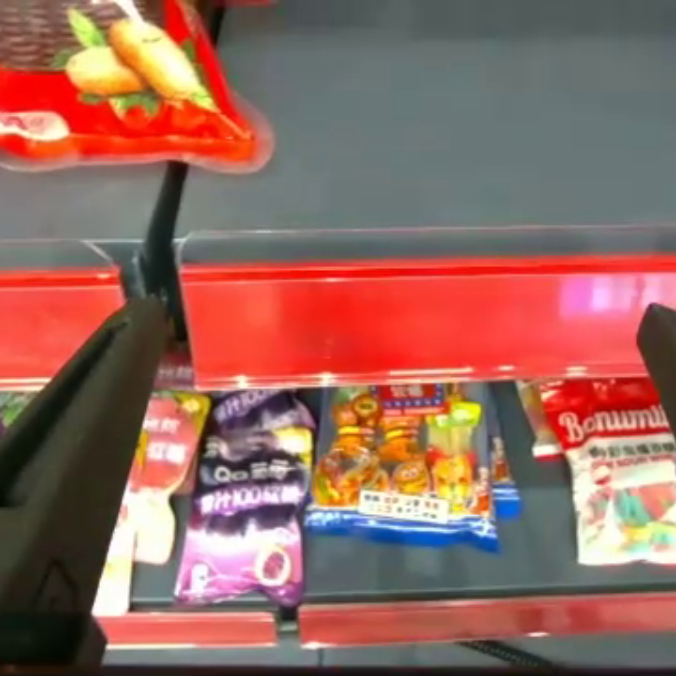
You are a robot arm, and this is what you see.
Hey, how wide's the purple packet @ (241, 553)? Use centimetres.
Roughly 8.9 cm
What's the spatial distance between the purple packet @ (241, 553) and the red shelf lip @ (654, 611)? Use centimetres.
Roughly 32.4 cm
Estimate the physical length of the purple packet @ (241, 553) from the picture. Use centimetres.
Roughly 13.2 cm
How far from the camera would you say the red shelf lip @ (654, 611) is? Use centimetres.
Roughly 47.8 cm
